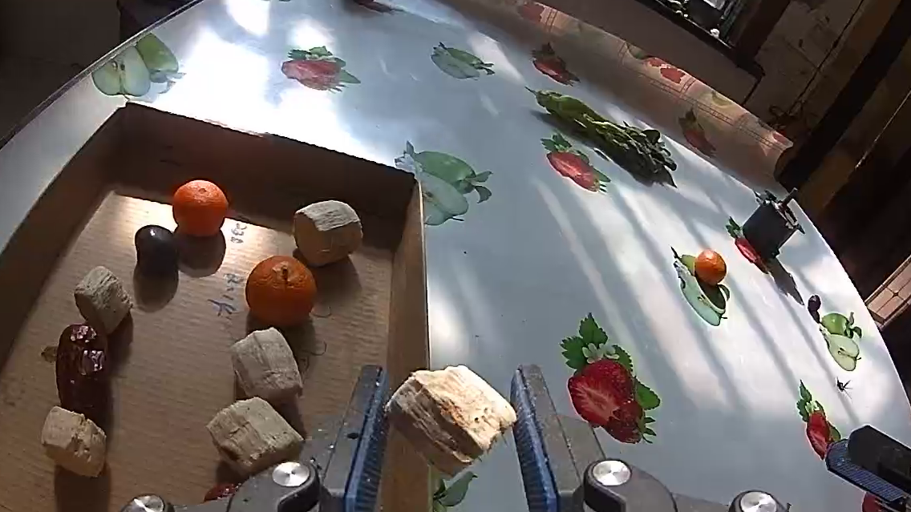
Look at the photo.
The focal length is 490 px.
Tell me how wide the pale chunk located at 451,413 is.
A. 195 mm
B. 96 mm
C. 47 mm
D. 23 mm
D.
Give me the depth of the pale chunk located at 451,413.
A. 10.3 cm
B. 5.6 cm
A.
